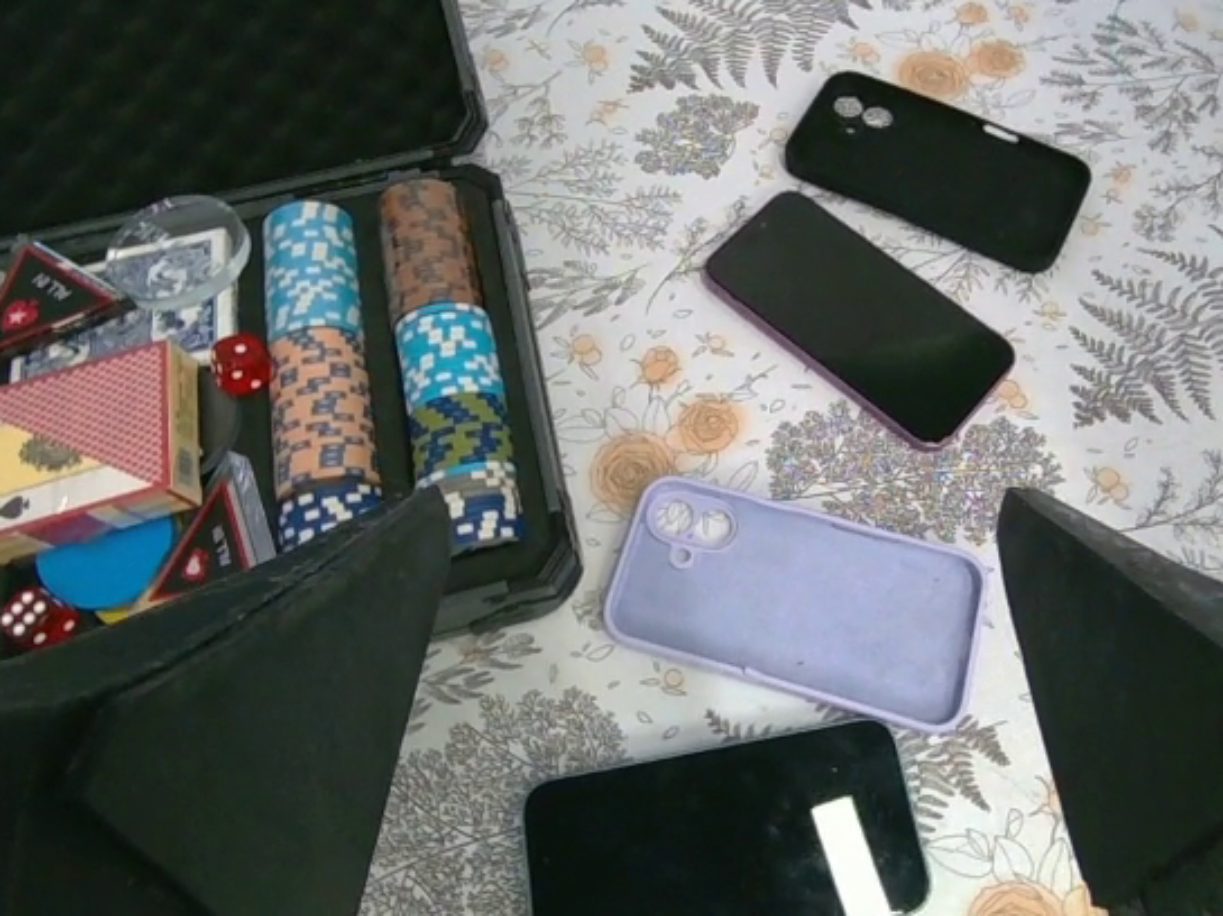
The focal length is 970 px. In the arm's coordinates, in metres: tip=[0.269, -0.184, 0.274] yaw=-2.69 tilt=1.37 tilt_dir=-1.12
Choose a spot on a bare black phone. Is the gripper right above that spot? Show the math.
Bare black phone: at (721, 829)
Where the gripper would land: (717, 753)
Offset right in the image ≈ 0.001 m
Offset up in the image ≈ -0.027 m
Image right, in the arm's axes = (cos(yaw), sin(yaw)) = (cos(-2.69), sin(-2.69)) = (-0.900, -0.436)
Image up, in the arm's axes = (-sin(yaw), cos(yaw)) = (0.436, -0.900)
Move = offset right × image right + offset up × image up = 0.001 × (-0.900, -0.436) + (-0.027) × (0.436, -0.900) = (-0.013, 0.024) m
Goal = tip + move = (0.269, -0.184) + (-0.013, 0.024) = (0.256, -0.160) m
Distance to move = √((-0.013)² + 0.024²) = 0.027 m
Lined up (within 0.02 m)? 0.027 ≥ 0.02, so no
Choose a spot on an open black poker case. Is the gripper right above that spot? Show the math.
Open black poker case: at (106, 19)
Where the gripper would land: (717, 753)
Offset right in the image ≈ -0.283 m
Offset up in the image ≈ 0.302 m
Image right, in the arm's axes = (cos(yaw), sin(yaw)) = (cos(-2.69), sin(-2.69)) = (-0.900, -0.436)
Image up, in the arm's axes = (-sin(yaw), cos(yaw)) = (0.436, -0.900)
Move = offset right × image right + offset up × image up = -0.283 × (-0.900, -0.436) + 0.302 × (0.436, -0.900) = (0.386, -0.148) m
Goal = tip + move = (0.269, -0.184) + (0.386, -0.148) = (0.655, -0.332) m
Distance to move = √(0.386² + (-0.148)²) = 0.413 m
Lined up (within 0.02 m)? 0.413 ≥ 0.02, so no
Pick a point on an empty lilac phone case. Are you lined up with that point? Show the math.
Empty lilac phone case: at (799, 602)
Where the gripper would land: (717, 753)
Offset right in the image ≈ 0.034 m
Offset up in the image ≈ 0.060 m
Image right, in the arm's axes = (cos(yaw), sin(yaw)) = (cos(-2.69), sin(-2.69)) = (-0.900, -0.436)
Image up, in the arm's axes = (-sin(yaw), cos(yaw)) = (0.436, -0.900)
Move = offset right × image right + offset up × image up = 0.034 × (-0.900, -0.436) + 0.060 × (0.436, -0.900) = (-0.004, -0.069) m
Goal = tip + move = (0.269, -0.184) + (-0.004, -0.069) = (0.265, -0.253) m
Distance to move = √((-0.004)² + (-0.069)²) = 0.069 m
Lined up (within 0.02 m)? 0.069 ≥ 0.02, so no
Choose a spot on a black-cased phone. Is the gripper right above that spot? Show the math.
Black-cased phone: at (936, 171)
Where the gripper would land: (717, 753)
Offset right in the image ≈ 0.114 m
Offset up in the image ≈ 0.289 m
Image right, in the arm's axes = (cos(yaw), sin(yaw)) = (cos(-2.69), sin(-2.69)) = (-0.900, -0.436)
Image up, in the arm's axes = (-sin(yaw), cos(yaw)) = (0.436, -0.900)
Move = offset right × image right + offset up × image up = 0.114 × (-0.900, -0.436) + 0.289 × (0.436, -0.900) = (0.023, -0.310) m
Goal = tip + move = (0.269, -0.184) + (0.023, -0.310) = (0.292, -0.494) m
Distance to move = √(0.023² + (-0.310)²) = 0.311 m
Lined up (within 0.02 m)? 0.311 ≥ 0.02, so no
